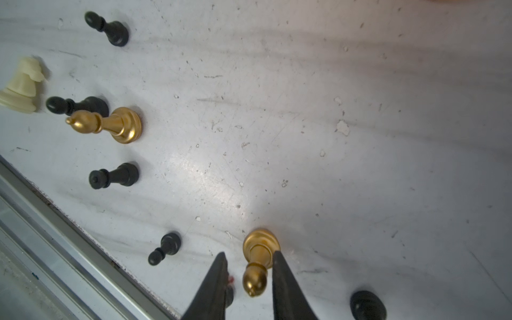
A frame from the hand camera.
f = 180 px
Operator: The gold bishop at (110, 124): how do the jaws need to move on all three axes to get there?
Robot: left 95 millimetres, up 53 millimetres, forward 55 millimetres
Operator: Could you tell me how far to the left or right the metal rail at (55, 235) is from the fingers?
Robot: left 185 millimetres
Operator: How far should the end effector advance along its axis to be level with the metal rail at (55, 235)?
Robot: 58 millimetres
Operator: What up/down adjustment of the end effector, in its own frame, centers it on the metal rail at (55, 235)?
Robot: down 49 millimetres
